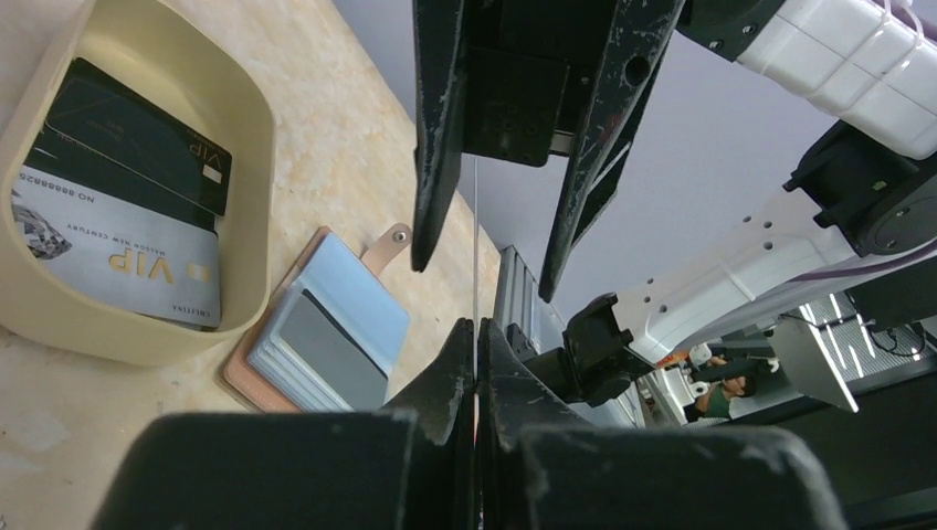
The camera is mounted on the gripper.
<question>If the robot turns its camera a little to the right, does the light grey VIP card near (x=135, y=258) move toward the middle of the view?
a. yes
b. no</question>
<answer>b</answer>
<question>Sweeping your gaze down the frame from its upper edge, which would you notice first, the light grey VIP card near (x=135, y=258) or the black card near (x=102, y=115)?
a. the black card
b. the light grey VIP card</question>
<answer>a</answer>
